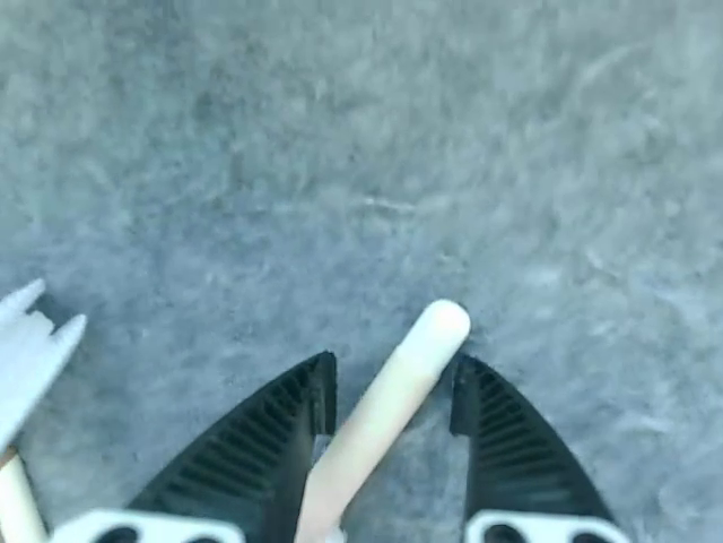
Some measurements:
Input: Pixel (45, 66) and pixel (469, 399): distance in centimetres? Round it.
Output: approximately 13 cm
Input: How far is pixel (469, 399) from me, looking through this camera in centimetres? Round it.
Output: approximately 11 cm
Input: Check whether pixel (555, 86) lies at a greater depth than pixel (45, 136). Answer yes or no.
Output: no
